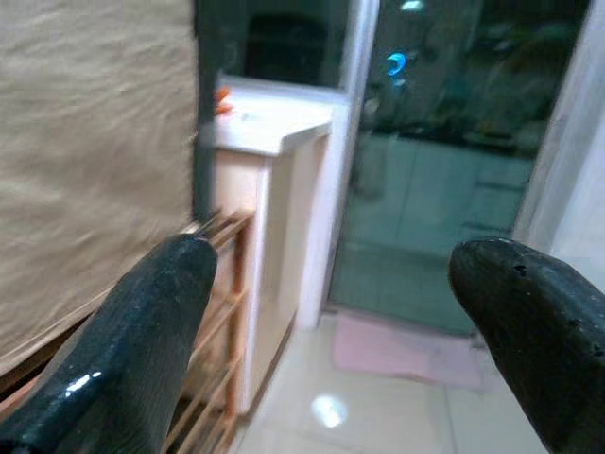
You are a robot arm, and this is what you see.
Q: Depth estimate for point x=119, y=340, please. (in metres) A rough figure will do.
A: Around 0.06 metres
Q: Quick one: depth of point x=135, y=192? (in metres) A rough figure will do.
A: Around 0.41 metres
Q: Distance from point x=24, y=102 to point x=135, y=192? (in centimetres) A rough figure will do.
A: Around 15 centimetres
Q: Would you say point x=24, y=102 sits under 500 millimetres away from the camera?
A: Yes
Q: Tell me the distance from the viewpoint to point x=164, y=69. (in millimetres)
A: Around 423 millimetres
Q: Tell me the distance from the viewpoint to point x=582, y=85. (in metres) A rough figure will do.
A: Around 1.07 metres
